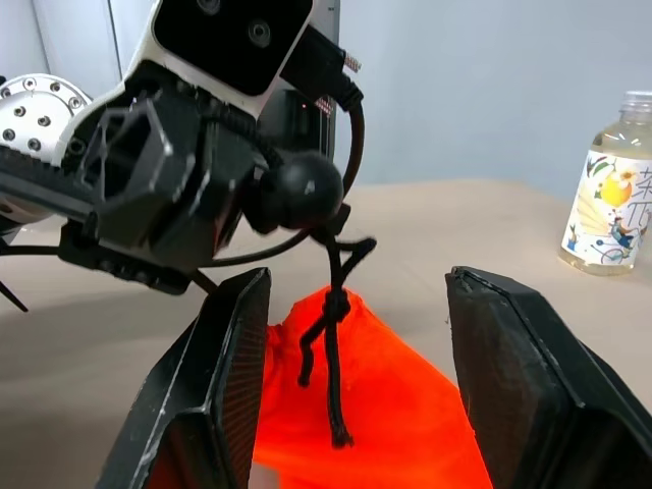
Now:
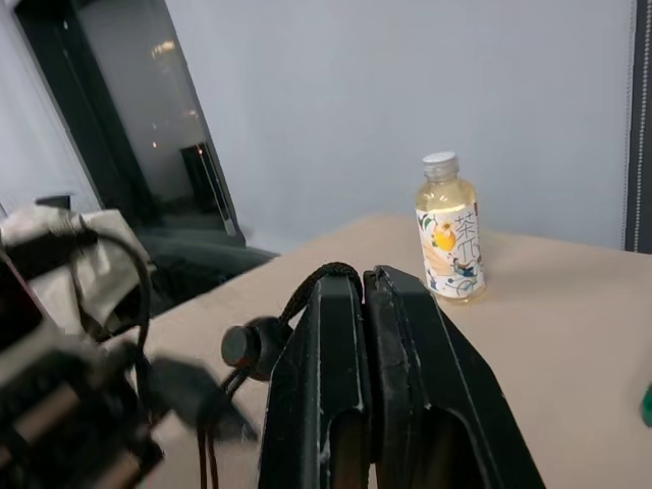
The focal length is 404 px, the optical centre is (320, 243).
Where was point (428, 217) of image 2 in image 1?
[605, 161]
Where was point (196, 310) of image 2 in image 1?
hidden
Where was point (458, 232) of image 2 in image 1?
[638, 188]
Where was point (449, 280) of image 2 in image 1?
[598, 242]
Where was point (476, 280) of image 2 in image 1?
[628, 254]
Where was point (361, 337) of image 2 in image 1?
on the gripper
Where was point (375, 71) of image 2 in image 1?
[555, 29]
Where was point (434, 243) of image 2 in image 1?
[597, 194]
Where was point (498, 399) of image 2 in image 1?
on the gripper
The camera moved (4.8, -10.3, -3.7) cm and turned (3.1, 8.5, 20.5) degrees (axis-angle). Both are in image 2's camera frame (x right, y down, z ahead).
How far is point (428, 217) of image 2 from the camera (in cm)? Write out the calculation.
In image 1: (605, 161)
Lens distortion: small
With the camera's turn undone = (605, 161) rotated by (-3.1, -8.5, -20.5) degrees = (484, 113)
Disparity in y = 113 - 217 = -104 px
Pixels from centre = 113 - 243 = -130 px
Depth = (focal length × move down - pixels from centre × move ahead) / disparity = (404 × (-10.3) - (-130) × (-3.7)) / (-104) = (-4161.2 - 481) / (-104) = -4642.2 / (-104) = 44.6 cm
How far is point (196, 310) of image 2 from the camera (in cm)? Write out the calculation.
In image 1: hidden, so can't triangulate
Depth ≈ 64.2 cm
